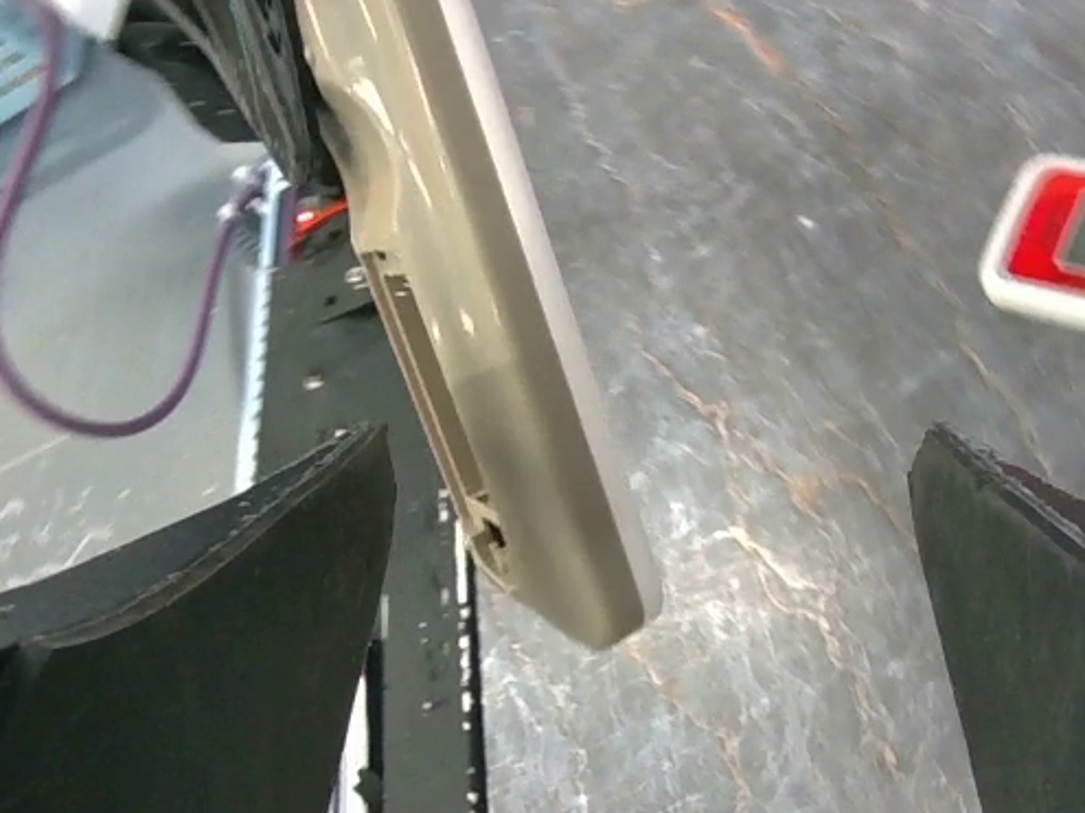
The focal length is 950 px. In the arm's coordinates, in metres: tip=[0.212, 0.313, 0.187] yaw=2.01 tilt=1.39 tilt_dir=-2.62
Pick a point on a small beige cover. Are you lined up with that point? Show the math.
Small beige cover: pixel (450, 237)
Where the gripper would land, going straight down: (889, 631)
Gap right in the image ≈ -0.018 m
Gap up in the image ≈ 0.024 m
Image right, in the arm's axes = (cos(yaw), sin(yaw)) = (cos(2.01), sin(2.01)) = (-0.425, 0.905)
Image up, in the arm's axes = (-sin(yaw), cos(yaw)) = (-0.905, -0.425)
Move = gap right * image right + gap up * image up = -0.018 * (-0.425, 0.905) + 0.024 * (-0.905, -0.425) = (-0.014, -0.026) m
Goal = tip + move = (0.212, 0.313) + (-0.014, -0.026) = (0.198, 0.287) m
Distance to move = sqrt((-0.014)^2 + (-0.026)^2) = 0.030 m
Lined up (within 0.02 m)? 0.030 >= 0.02, so no
